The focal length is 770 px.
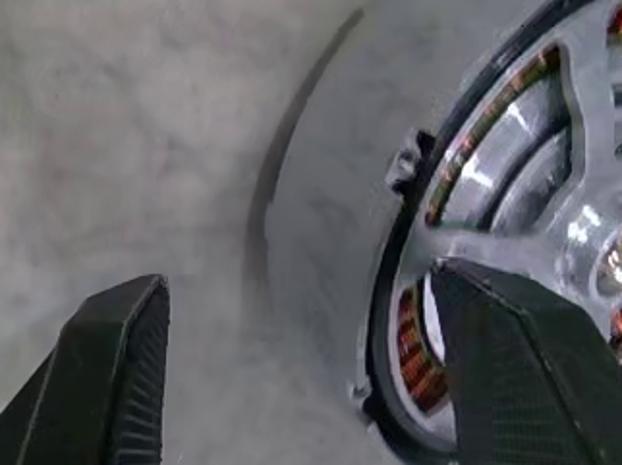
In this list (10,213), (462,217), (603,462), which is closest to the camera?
(603,462)

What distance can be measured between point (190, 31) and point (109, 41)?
1.1cm

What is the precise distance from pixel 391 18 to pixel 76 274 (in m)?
0.057

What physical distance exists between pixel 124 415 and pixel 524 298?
0.046m

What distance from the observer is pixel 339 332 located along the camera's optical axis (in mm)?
109

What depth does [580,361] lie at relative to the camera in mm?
75

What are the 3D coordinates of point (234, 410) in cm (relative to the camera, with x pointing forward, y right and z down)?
(12.8, -1.3, 3.0)

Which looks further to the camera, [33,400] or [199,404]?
[199,404]

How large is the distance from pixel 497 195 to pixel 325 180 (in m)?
0.029

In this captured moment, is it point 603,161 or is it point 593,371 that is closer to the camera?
point 593,371

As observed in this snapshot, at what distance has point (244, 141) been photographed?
0.357 ft

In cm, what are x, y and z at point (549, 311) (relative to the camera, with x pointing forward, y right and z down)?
(8.3, 2.5, 0.8)

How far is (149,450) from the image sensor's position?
0.091 meters

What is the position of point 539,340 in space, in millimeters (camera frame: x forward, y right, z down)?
(77, 22, 11)

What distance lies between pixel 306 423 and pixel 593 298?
0.055m

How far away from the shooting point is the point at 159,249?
109 millimetres

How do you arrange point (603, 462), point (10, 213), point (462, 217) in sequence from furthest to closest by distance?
point (462, 217), point (10, 213), point (603, 462)

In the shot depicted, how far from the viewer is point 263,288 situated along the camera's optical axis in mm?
122

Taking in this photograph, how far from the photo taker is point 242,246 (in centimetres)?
11.6

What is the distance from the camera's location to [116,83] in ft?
0.316

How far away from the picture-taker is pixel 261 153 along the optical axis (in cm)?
11.1

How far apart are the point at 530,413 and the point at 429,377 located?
0.055m

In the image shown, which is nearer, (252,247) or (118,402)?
(118,402)
